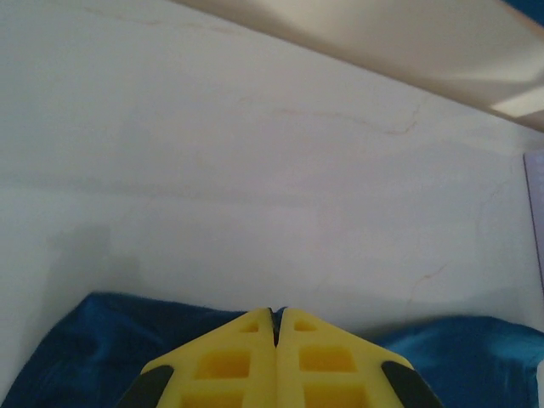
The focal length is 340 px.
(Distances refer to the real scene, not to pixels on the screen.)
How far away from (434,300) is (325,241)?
0.172 meters

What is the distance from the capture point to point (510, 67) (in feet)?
1.227

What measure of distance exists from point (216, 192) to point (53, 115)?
0.121 metres

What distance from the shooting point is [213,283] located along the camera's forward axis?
0.260m

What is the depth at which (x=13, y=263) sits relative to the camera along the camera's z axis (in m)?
0.200

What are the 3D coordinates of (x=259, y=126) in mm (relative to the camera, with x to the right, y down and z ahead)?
(-11, -68, 293)

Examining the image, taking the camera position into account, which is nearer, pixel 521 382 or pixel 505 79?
pixel 505 79

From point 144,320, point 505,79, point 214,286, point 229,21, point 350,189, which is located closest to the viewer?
point 144,320

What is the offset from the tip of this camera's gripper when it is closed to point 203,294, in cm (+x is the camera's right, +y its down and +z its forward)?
(-5.4, 3.5, 16.1)

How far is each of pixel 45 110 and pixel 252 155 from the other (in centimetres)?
15.1

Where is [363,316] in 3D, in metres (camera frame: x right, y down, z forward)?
(0.090, 0.112, 0.330)

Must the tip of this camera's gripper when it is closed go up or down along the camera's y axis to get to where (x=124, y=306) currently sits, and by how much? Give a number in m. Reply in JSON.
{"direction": "down", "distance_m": 0.034}

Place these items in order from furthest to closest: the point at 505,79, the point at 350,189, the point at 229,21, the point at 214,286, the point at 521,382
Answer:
1. the point at 521,382
2. the point at 505,79
3. the point at 350,189
4. the point at 229,21
5. the point at 214,286

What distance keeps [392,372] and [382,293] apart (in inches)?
12.08

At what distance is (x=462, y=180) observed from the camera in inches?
17.11

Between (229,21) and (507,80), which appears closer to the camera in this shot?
(229,21)

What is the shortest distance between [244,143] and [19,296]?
0.188 metres

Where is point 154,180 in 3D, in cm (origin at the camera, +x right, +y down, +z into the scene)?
(-8.7, -1.7, 24.5)

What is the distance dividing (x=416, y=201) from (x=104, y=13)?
13.74 inches

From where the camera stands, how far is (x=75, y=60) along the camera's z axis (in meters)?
0.227

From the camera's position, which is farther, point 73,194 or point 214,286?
point 214,286

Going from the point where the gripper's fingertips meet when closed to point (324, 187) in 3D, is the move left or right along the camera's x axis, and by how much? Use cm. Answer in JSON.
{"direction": "right", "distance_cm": 4.8}

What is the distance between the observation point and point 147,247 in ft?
0.782

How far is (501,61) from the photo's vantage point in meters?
0.361

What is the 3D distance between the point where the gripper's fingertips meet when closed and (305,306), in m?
0.215

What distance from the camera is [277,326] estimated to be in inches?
3.13

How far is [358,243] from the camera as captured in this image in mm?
336
